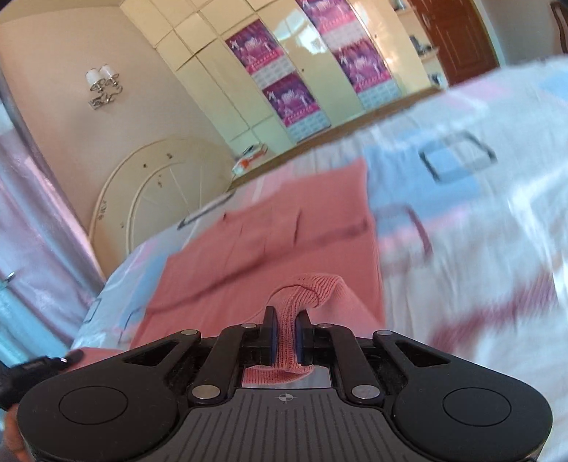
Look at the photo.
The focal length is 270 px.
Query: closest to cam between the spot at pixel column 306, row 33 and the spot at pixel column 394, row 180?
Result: spot at pixel column 394, row 180
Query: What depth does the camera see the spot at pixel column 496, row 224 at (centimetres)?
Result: 23.8
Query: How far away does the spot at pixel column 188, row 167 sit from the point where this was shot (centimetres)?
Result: 197.0
